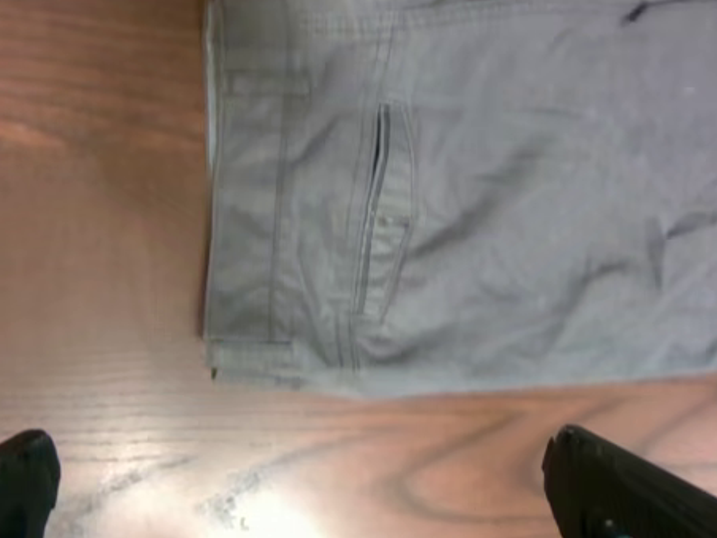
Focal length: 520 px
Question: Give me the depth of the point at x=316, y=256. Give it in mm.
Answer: Maybe 316 mm.

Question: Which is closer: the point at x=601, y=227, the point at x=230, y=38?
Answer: The point at x=230, y=38 is closer to the camera.

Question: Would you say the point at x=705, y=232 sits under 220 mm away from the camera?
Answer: nope

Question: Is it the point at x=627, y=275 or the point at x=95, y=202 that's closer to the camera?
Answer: It's the point at x=95, y=202.

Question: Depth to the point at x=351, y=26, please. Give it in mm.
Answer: 322 mm.

